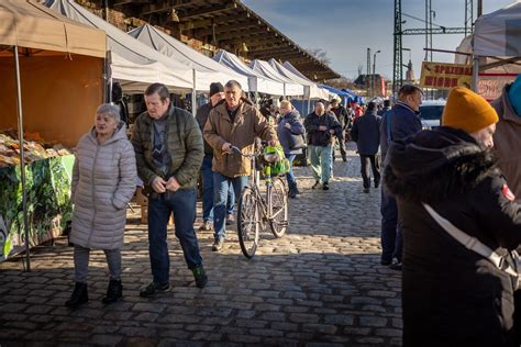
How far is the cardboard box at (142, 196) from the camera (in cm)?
815.6
